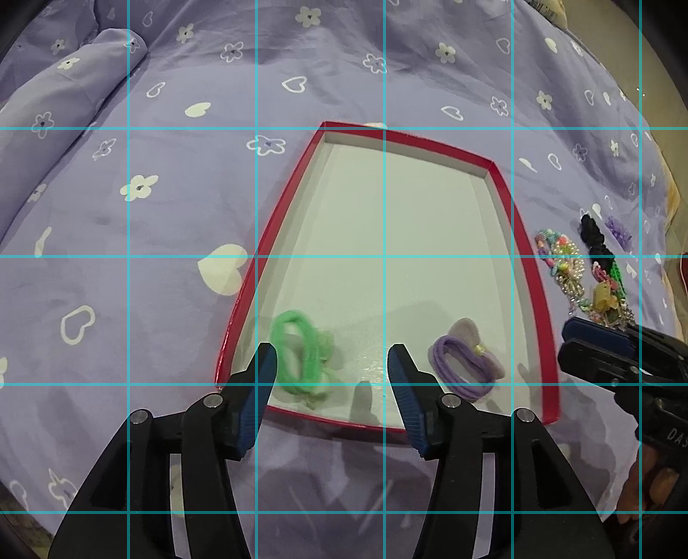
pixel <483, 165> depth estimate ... 26 centimeters.
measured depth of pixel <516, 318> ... 18 centimeters.
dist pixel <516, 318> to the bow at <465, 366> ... 7 centimeters.
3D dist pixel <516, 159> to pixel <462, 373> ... 34 centimeters.
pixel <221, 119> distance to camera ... 26 centimeters.
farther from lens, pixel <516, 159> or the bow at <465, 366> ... Pixel <516, 159>.
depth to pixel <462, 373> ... 15 centimeters.
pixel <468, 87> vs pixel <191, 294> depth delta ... 17 centimeters.
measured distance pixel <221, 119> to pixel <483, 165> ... 32 centimeters.
